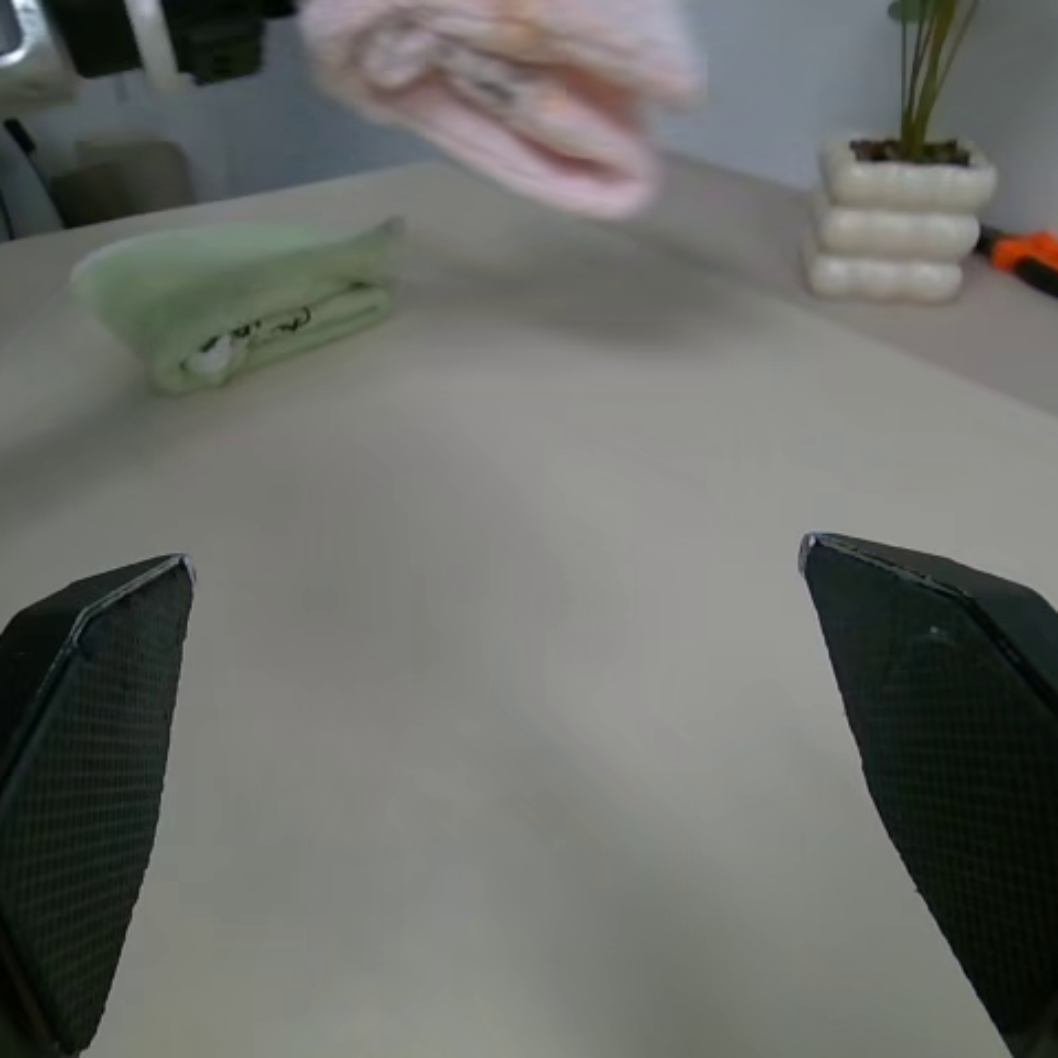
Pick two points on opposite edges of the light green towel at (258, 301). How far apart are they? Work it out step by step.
Real size ≈ 16.0 cm
Opposite edges: (104, 320), (390, 286)
Apparent size = √((390 − 104)² + (320 − 286)²) = 288 px
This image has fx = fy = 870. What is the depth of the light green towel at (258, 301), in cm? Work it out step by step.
Distance = focal length × real size ÷ apparent size = 870 × 16.0 ÷ 288 = 48.3 cm
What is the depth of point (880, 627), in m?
0.085
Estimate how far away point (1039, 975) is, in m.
0.063
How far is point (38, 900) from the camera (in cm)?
6.1
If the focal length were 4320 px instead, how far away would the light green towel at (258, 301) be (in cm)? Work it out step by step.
Distance = focal length × real size ÷ apparent size = 4320 × 16.0 ÷ 288 = 240.0 cm
